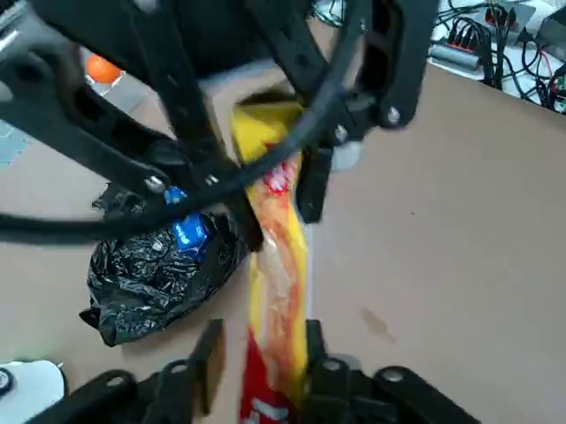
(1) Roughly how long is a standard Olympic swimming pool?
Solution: 50 metres
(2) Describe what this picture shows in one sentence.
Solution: Black robotic grippers hold a long yellow and red packet above a tan surface, with a crumpled black plastic bag and a blue wrapper beside it.
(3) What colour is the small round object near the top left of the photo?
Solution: Orange
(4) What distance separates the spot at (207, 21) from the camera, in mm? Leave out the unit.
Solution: 89
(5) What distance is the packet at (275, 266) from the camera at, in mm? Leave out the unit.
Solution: 112
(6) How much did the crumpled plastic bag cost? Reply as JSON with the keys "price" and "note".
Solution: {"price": null, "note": "The photo doesn't show what the bag cost, so I can't tell."}
